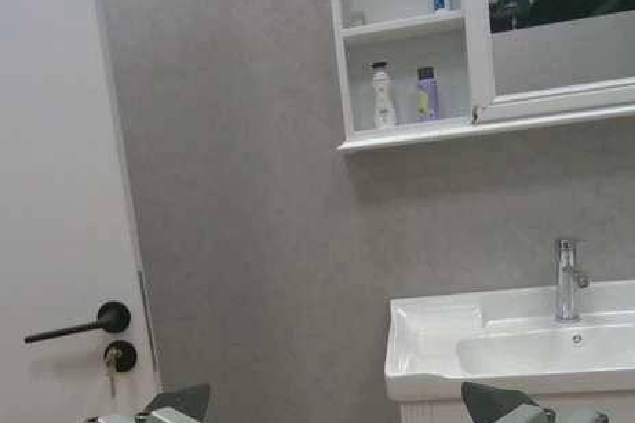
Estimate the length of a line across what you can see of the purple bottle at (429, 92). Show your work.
Actual size ≈ 11.8 cm
Edge pixels: (429, 66), (429, 120)
Apparent size = 120 - 66 = 54 px
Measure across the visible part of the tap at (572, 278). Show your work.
Actual size ≈ 19.0 cm
Edge pixels: (572, 239), (572, 323)
Apparent size = 323 - 239 = 84 px
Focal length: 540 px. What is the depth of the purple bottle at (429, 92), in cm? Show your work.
Distance = focal length * actual size / apparent size = 540 * 11.8 / 54 = 118.0 cm
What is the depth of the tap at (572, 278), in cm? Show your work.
Distance = focal length * actual size / apparent size = 540 * 19.0 / 84 = 122.1 cm
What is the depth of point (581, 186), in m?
1.226
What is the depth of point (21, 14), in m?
0.800
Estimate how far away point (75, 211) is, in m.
0.839
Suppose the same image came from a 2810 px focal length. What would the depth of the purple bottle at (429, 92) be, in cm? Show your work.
Distance = focal length * actual size / apparent size = 2810 * 11.8 / 54 = 614.0 cm
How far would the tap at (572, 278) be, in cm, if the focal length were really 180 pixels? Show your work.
Distance = focal length * actual size / apparent size = 180 * 19.0 / 84 = 40.7 cm
